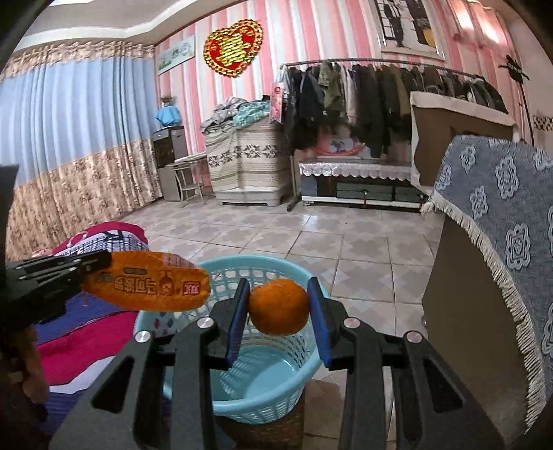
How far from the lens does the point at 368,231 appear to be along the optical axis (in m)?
1.41

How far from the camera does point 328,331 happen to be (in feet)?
0.24

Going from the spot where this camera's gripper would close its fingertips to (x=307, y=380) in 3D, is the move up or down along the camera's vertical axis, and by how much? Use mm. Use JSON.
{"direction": "down", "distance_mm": 98}

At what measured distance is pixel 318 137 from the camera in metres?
1.96

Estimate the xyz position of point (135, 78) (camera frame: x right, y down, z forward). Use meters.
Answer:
(-2.035, -2.131, 1.961)

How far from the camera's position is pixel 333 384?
48.4 cm

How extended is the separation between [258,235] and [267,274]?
1.19m

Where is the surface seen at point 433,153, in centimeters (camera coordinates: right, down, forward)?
(109.9, -52.2, 113.6)

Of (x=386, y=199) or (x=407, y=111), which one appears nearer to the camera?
(x=407, y=111)

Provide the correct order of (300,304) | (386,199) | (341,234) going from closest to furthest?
(300,304) < (341,234) < (386,199)

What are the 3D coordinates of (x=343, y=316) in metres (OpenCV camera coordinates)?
(0.028, 0.039, 0.084)

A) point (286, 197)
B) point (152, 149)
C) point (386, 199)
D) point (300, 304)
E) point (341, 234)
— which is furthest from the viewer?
point (152, 149)

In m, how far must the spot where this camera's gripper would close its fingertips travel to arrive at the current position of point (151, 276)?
0.14

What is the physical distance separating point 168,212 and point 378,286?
2.29 m

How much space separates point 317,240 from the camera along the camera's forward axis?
1379 millimetres

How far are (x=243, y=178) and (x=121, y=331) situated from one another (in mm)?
1899

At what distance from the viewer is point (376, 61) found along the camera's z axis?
4.212 ft

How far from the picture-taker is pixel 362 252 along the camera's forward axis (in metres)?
1.19

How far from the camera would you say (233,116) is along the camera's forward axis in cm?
178.6

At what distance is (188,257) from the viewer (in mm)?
1322

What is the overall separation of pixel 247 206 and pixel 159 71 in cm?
262.5

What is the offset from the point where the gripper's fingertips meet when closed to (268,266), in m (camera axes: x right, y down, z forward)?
(-0.015, 0.025, 0.201)

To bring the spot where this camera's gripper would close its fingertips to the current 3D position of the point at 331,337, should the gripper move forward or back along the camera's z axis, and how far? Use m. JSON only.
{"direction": "back", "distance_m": 0.058}

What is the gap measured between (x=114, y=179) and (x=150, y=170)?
58.4cm

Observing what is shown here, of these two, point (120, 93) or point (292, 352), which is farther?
point (120, 93)

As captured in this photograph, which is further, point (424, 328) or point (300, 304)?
point (424, 328)

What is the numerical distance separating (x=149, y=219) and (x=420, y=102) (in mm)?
2811
